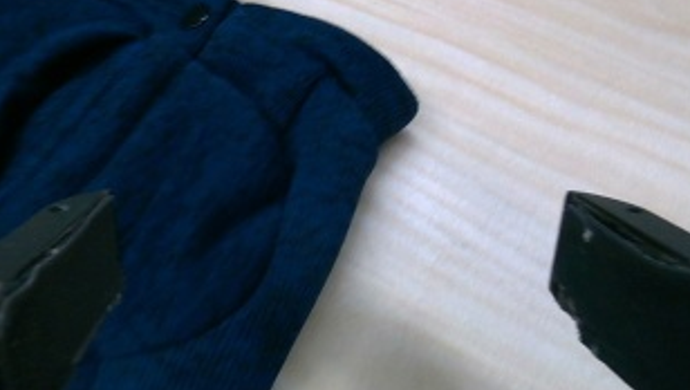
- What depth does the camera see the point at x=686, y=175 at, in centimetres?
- The z-distance from the camera to the point at x=686, y=175 is 16.8 cm.
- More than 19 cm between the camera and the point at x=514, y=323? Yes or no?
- no
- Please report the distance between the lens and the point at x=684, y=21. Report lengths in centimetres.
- From the viewpoint of this photo, the point at x=684, y=21 is 19.2 cm away.
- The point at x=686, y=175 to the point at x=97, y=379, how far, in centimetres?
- A straight line from the point at x=686, y=175 to the point at x=97, y=379 would be 19.0 cm long.
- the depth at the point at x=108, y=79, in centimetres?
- The distance from the camera to the point at x=108, y=79 is 15.7 cm.
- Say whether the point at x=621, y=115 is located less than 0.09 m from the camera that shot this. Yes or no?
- no
